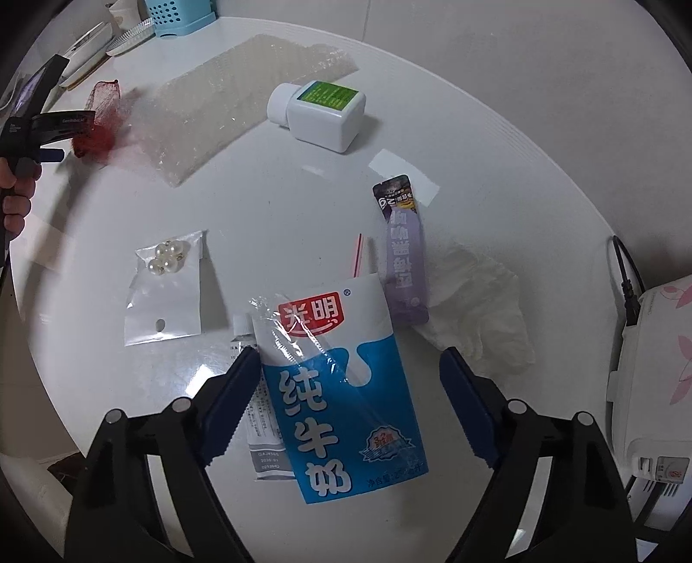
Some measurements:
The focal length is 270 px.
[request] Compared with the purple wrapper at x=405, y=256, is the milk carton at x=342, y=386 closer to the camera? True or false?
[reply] true
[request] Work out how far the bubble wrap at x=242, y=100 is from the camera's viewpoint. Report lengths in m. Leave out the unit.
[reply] 0.197
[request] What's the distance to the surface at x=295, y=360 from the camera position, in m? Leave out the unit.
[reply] 0.116
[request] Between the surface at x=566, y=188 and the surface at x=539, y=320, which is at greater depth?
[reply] surface at x=566, y=188
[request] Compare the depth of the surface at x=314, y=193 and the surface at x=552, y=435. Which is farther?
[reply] surface at x=314, y=193
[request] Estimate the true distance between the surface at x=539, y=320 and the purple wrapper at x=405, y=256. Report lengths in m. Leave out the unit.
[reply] 0.126
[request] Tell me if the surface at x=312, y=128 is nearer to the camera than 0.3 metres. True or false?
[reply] true
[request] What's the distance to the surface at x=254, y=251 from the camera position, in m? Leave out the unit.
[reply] 0.166
